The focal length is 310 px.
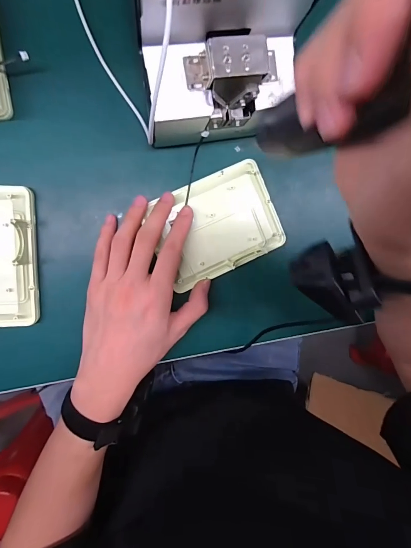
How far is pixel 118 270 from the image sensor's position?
0.287 metres

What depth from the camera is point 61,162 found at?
0.298 meters

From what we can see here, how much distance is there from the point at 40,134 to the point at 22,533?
1.285 feet

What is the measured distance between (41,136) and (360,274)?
0.303m

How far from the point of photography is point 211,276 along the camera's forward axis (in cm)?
32.8

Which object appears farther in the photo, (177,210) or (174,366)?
(174,366)

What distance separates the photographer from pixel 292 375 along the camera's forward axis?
0.565 meters

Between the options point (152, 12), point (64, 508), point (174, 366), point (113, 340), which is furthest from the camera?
point (174, 366)

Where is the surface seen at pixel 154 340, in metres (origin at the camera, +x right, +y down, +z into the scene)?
(-0.048, 0.062, 0.292)

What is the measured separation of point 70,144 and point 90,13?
121 millimetres

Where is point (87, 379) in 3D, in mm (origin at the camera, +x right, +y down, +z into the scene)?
(-112, 100, 295)

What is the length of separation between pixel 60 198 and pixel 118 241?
0.260ft

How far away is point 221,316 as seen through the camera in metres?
0.346

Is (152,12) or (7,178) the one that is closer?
(152,12)

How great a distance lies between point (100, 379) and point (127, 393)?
0.030 meters

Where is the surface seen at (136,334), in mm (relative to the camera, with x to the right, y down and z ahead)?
(-64, 56, 286)

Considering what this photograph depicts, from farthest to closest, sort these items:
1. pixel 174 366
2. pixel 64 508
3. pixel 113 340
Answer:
pixel 174 366 → pixel 64 508 → pixel 113 340

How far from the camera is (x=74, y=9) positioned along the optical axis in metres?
0.278

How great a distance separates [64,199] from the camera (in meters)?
0.304

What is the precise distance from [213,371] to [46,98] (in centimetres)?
41.5

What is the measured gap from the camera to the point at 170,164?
0.317 meters

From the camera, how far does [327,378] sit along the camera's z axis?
884 millimetres

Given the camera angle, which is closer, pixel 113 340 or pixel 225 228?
pixel 113 340
